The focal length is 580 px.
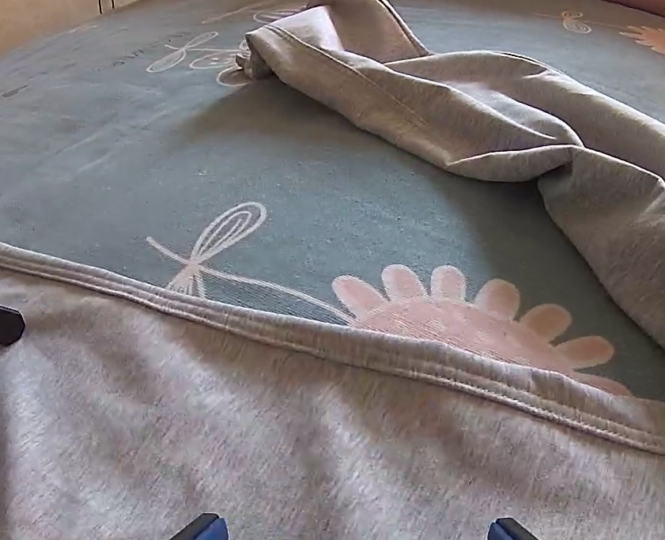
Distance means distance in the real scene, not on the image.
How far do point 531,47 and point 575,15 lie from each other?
0.684 feet

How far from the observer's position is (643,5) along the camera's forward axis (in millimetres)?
754

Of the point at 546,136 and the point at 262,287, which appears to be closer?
the point at 262,287

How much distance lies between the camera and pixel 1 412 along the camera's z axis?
0.239 meters

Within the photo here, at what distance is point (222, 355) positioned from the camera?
24.9 centimetres

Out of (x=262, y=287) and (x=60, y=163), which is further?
(x=60, y=163)

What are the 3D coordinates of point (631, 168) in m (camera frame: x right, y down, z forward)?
(0.140, -0.055, 0.256)

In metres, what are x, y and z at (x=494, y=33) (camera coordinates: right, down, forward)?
(0.174, -0.272, 0.610)

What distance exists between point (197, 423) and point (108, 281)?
11.7cm

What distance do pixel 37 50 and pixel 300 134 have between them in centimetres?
79.8

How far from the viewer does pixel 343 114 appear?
0.424 meters

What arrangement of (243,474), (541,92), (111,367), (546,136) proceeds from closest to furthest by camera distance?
1. (243,474)
2. (111,367)
3. (546,136)
4. (541,92)

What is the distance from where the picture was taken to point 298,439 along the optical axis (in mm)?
209

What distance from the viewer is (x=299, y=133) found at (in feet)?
1.388

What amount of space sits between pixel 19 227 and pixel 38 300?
0.110 metres

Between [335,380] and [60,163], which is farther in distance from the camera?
[60,163]

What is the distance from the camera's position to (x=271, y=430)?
0.215 meters

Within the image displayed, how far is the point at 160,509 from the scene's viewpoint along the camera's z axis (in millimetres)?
191

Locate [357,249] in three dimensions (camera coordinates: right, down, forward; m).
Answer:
(0.013, -0.011, 0.309)

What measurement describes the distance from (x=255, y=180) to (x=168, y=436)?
19.9 cm

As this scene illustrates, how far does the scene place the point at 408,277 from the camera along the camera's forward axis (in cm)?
28.7

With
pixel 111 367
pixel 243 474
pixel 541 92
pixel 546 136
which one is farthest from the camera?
pixel 541 92

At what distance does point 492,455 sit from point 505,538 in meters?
0.078
